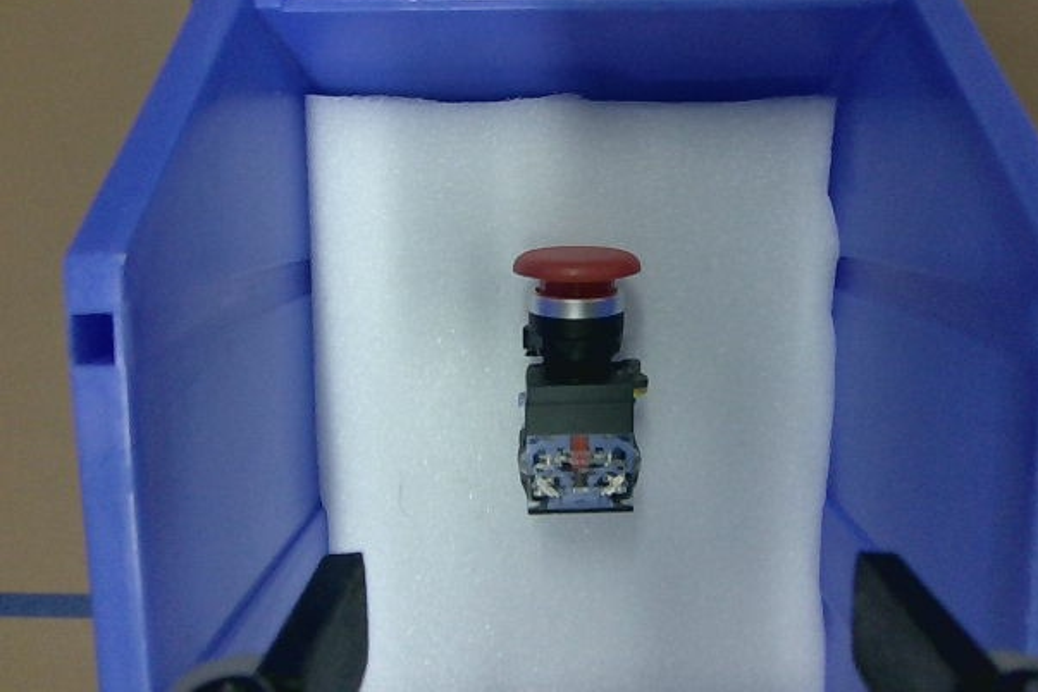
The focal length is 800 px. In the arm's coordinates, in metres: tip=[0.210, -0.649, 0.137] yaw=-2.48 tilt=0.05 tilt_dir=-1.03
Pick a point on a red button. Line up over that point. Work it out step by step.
Red button: at (575, 271)
Spot straight below the gripper: (597, 456)
Error right in the image ≈ -0.006 m
Error up in the image ≈ 0.056 m
Image right, in the arm's axes = (cos(yaw), sin(yaw)) = (cos(-2.48), sin(-2.48)) = (-0.789, -0.614)
Image up, in the arm's axes = (-sin(yaw), cos(yaw)) = (0.614, -0.789)
Move = error right × image right + error up × image up = -0.006 × (-0.789, -0.614) + 0.056 × (0.614, -0.789) = (0.039, -0.041) m
Goal = tip + move = (0.210, -0.649) + (0.039, -0.041) = (0.249, -0.690) m
Length of the move = √(0.039² + (-0.041)²) = 0.057 m
Lined up before the move (within 0.02 m)? 0.057 ≥ 0.02, so no
